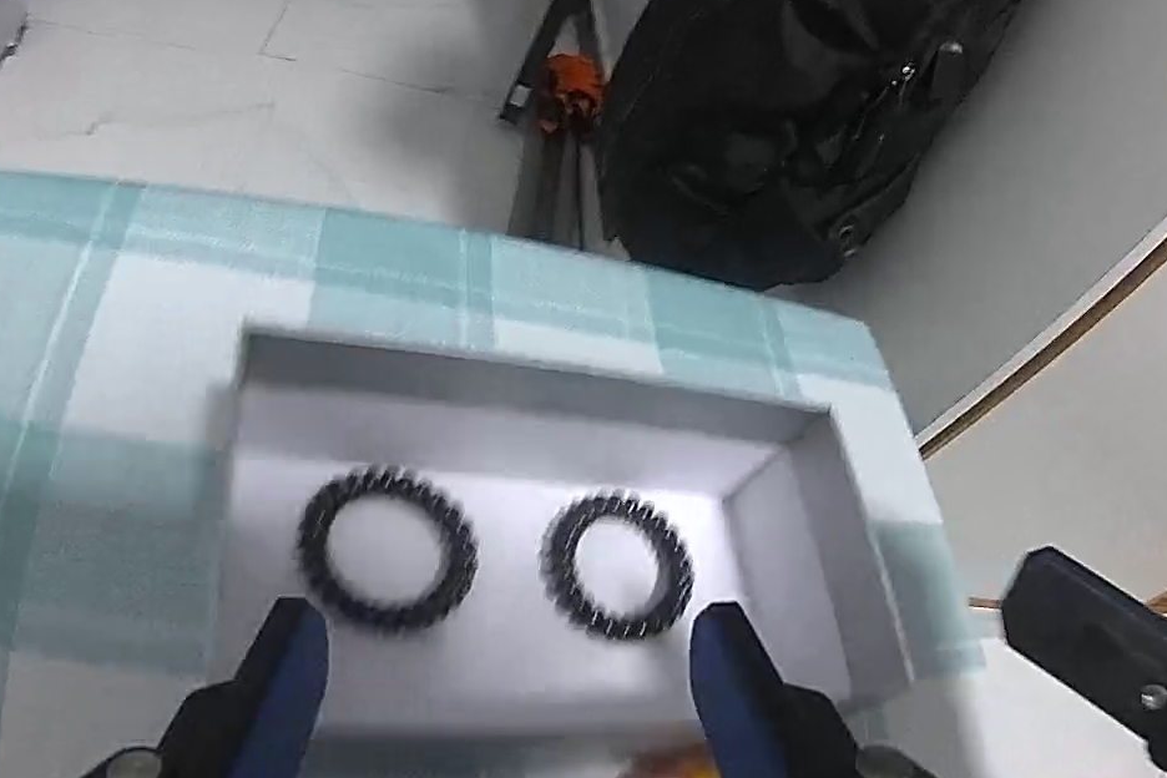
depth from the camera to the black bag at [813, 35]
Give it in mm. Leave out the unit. 371
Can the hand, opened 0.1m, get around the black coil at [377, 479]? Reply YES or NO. YES
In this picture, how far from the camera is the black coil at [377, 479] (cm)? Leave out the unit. 22.7
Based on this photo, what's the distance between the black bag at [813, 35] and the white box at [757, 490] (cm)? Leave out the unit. 28.4
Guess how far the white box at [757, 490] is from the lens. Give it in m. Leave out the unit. 0.260
